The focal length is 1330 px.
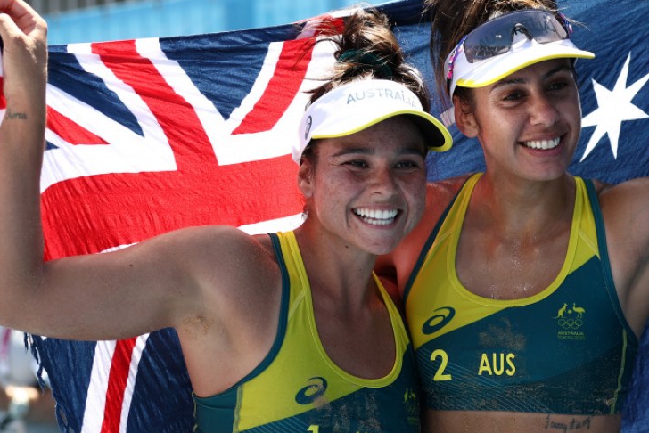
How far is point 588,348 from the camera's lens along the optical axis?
2818 millimetres

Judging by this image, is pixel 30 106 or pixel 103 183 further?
pixel 103 183

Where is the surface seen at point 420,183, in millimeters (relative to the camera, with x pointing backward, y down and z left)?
(-2746, -68, -199)

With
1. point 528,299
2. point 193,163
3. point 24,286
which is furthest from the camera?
point 193,163

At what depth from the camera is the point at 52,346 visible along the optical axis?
10.4 feet

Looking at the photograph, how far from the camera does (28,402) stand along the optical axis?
17.7 ft

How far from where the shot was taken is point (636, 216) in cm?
286

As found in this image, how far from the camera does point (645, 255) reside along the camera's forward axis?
113 inches

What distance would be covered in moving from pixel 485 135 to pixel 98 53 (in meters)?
1.03

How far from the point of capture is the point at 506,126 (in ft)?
9.32

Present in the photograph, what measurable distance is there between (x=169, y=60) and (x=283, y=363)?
3.58 ft

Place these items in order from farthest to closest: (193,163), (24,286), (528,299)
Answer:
(193,163)
(528,299)
(24,286)

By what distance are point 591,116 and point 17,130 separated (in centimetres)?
166

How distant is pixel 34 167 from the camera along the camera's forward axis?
2.45 meters

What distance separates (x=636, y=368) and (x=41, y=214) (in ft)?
5.20

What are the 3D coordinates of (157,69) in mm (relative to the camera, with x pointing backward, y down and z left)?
(-3410, -373, 423)

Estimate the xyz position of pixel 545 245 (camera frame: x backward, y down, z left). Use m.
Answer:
(-2.90, 0.06, -0.49)

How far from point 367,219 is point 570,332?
514mm

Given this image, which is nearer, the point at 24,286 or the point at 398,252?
the point at 24,286

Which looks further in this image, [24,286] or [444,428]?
[444,428]

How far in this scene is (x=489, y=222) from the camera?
299 centimetres

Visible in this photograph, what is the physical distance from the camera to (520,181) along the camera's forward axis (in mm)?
2922

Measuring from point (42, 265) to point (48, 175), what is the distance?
0.78 meters
